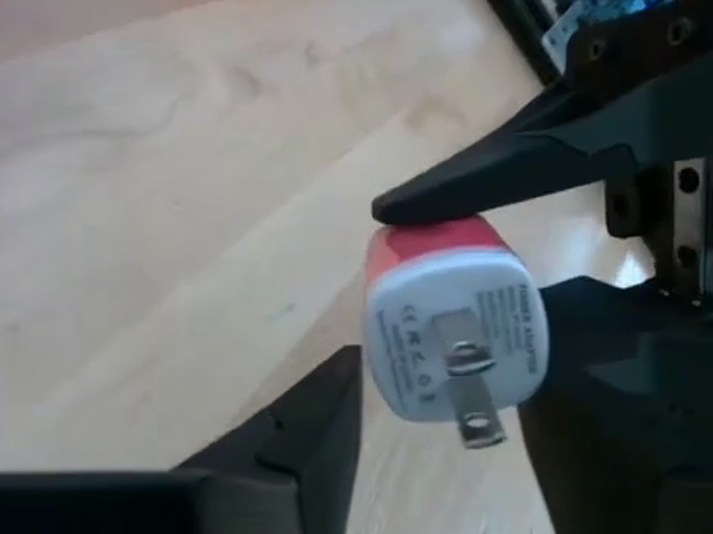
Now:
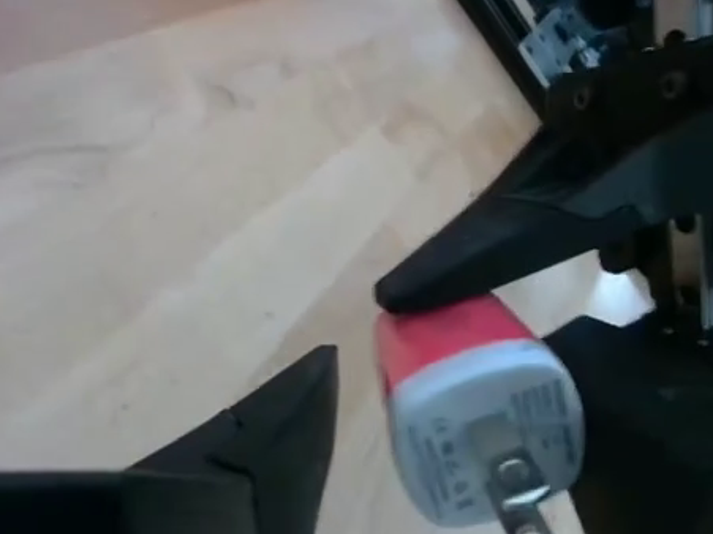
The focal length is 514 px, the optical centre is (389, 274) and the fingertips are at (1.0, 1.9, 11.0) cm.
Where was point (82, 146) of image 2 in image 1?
[102, 130]
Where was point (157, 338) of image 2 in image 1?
[176, 333]
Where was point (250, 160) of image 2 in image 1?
[273, 149]
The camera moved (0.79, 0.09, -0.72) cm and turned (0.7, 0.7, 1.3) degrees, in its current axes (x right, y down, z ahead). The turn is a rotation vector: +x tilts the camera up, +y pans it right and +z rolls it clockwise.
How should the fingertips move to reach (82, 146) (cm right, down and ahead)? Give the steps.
Match in image 1: (102, 130)
Lens distortion: small
Without the rotation = (102, 130) rotated by (-0.7, -0.7, -1.3) degrees = (92, 142)
Shift in x = 92 - 82 = 10 px
Pixels from centre = 92 - 389 = -297 px
Depth = (focal length · move right - pixels from centre · move ahead) / shift = (514 · 0.79 - (-297) · (-0.72)) / 10 = (406.06 - 213.84) / 10 = 192.22 / 10 = 19.2 cm
Right of the camera ≈ -11.6 cm
Down from the camera ≈ -4.9 cm
From the fingertips = (right, down, depth) - fingertips = (-11.6, -4.9, 19.2) - (1.0, 1.9, 11.0) = (-12.6, -6.8, 8.2) cm
Between the fingers? no
